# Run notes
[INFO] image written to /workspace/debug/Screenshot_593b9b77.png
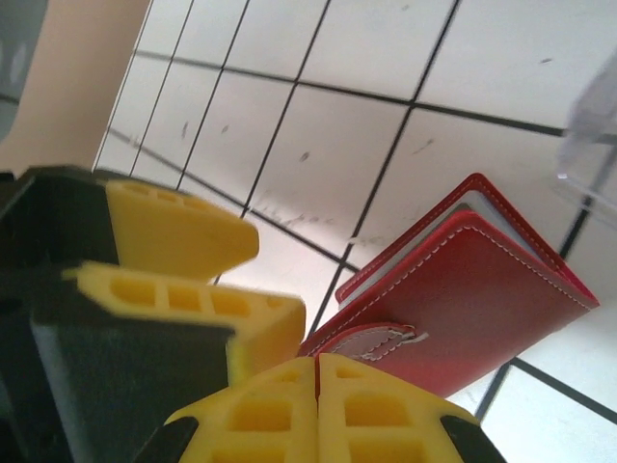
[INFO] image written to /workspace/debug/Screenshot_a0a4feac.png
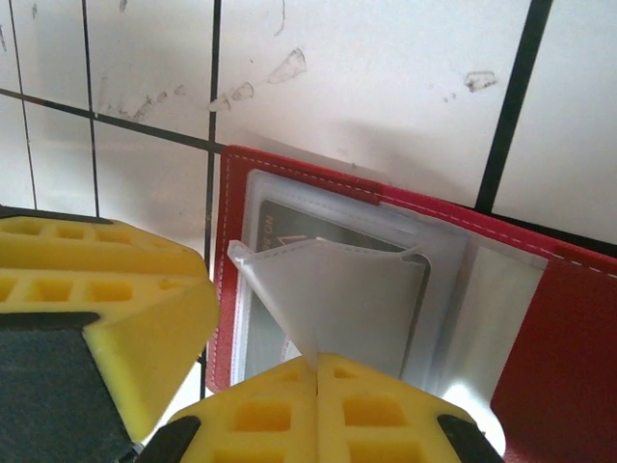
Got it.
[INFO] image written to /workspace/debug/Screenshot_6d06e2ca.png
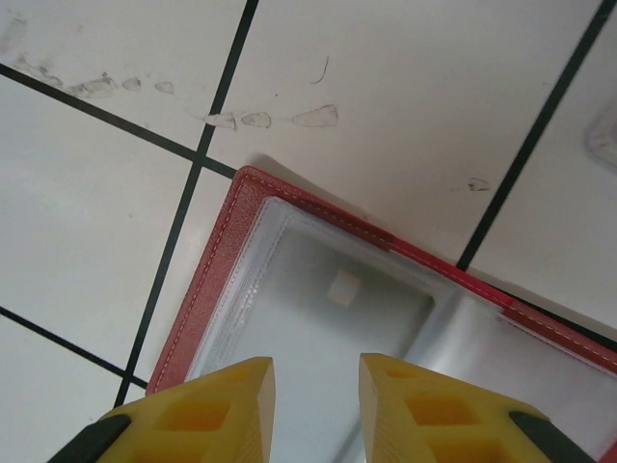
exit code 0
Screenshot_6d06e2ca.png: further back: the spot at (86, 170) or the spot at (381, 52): the spot at (86, 170)
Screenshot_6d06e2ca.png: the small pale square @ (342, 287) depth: 5.2 inches
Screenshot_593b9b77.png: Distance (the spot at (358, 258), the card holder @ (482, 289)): 4.3 inches
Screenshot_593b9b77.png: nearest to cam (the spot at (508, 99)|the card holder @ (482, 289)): the card holder @ (482, 289)
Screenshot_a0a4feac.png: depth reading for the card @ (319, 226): 4.5 inches
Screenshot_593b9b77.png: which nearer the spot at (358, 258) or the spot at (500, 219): the spot at (500, 219)
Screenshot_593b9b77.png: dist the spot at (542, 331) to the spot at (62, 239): 7.0 inches
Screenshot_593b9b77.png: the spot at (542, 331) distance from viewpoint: 5.3 inches
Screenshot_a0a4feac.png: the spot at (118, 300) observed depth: 3.7 inches
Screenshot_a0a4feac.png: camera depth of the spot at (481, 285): 3.6 inches
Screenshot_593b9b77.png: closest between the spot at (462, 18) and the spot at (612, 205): the spot at (612, 205)
